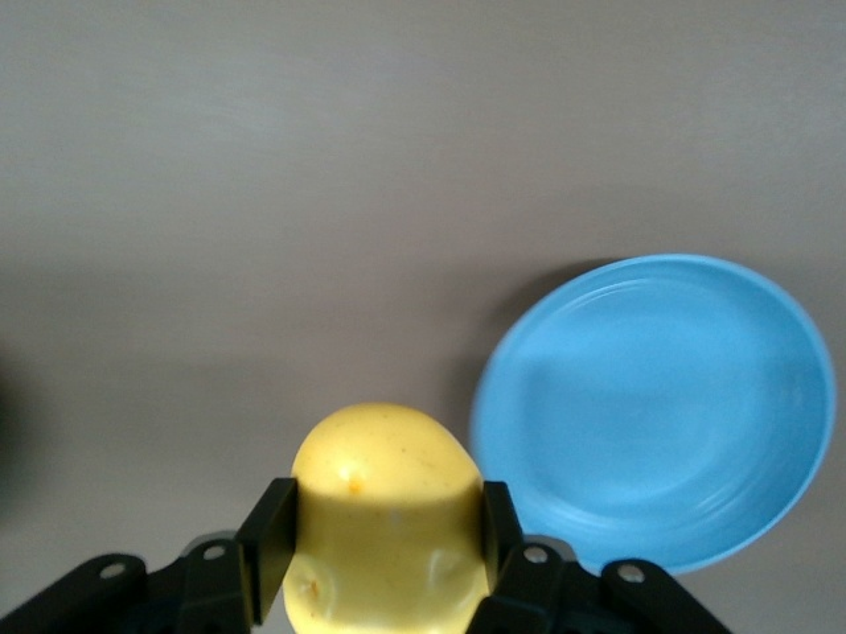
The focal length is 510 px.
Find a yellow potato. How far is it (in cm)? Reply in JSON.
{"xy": [389, 538], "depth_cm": 13.7}
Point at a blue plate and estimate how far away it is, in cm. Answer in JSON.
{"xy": [653, 410], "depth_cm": 30.7}
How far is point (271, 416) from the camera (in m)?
0.321
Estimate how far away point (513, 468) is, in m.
0.313
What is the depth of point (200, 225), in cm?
29.2
